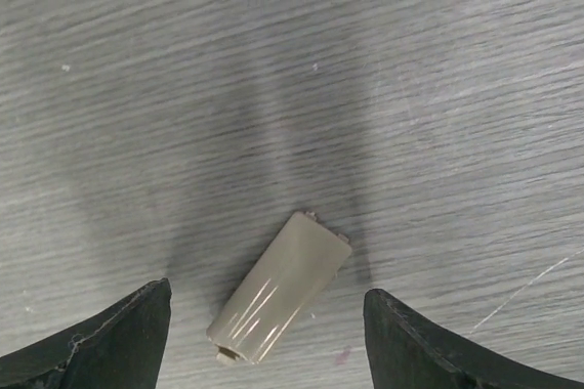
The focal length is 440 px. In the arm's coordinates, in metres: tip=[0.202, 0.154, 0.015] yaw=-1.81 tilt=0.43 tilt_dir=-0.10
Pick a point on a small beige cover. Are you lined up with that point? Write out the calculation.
Small beige cover: pixel (280, 290)
Where the gripper would land: (266, 288)
Offset right in the picture: about 0.005 m
Offset up in the picture: about 0.000 m
Picture right, in the arm's axes = (cos(yaw), sin(yaw)) = (cos(-1.81), sin(-1.81)) = (-0.237, -0.972)
Picture up, in the arm's axes = (-sin(yaw), cos(yaw)) = (0.972, -0.237)
Move = offset right * picture right + offset up * picture up = 0.005 * (-0.237, -0.972) + 0.000 * (0.972, -0.237) = (-0.001, -0.005) m
New position = tip + move = (0.202, 0.154) + (-0.001, -0.005) = (0.201, 0.149) m
Length of the move = sqrt((-0.001)^2 + (-0.005)^2) = 0.005 m
Lined up (within 0.02 m)? 0.005 < 0.02, so yes
